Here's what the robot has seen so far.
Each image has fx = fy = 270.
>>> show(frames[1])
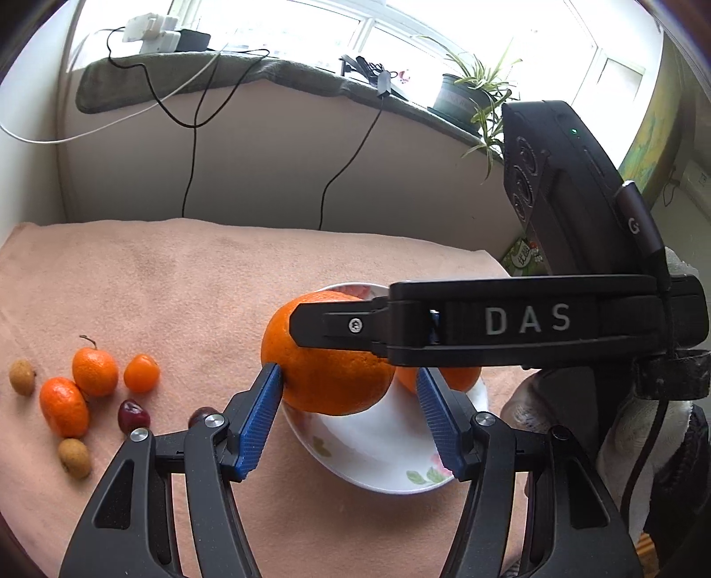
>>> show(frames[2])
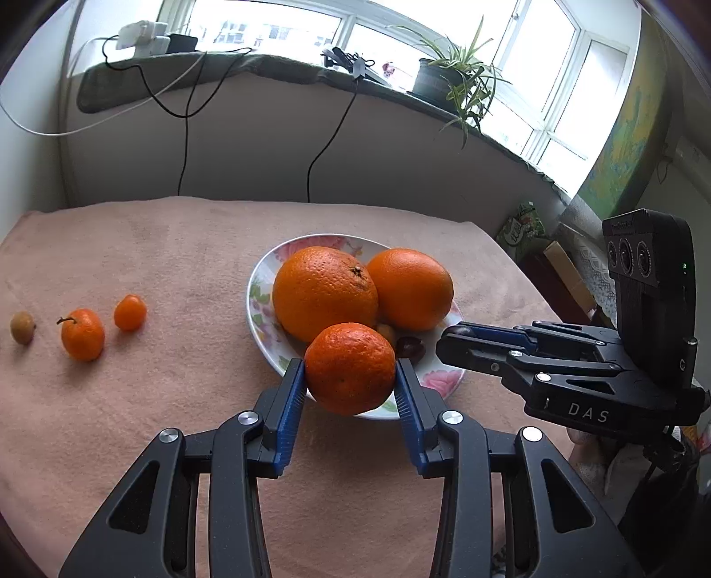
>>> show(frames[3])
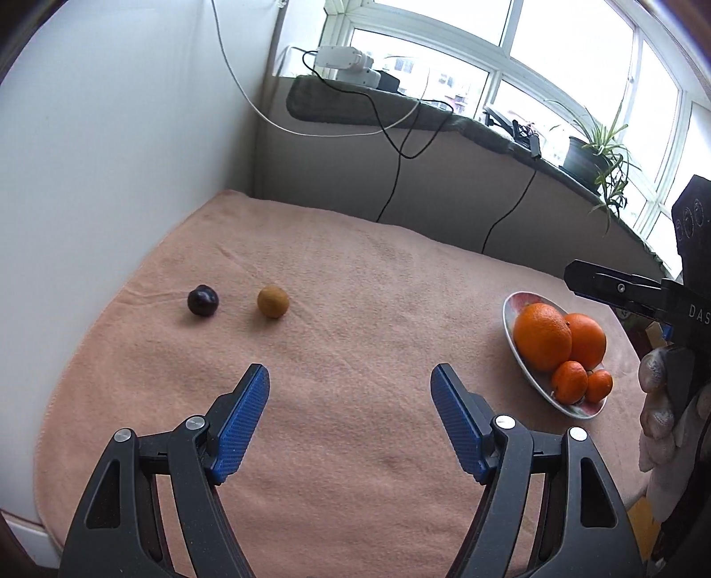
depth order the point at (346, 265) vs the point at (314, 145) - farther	point at (314, 145)
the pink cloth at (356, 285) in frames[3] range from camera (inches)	11.1
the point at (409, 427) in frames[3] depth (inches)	6.9
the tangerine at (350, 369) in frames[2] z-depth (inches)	4.1
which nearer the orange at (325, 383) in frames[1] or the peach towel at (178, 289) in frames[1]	orange
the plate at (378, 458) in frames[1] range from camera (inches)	6.2
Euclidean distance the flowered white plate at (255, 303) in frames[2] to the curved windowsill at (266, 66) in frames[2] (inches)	14.9
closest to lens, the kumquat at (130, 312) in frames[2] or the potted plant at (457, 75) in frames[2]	kumquat
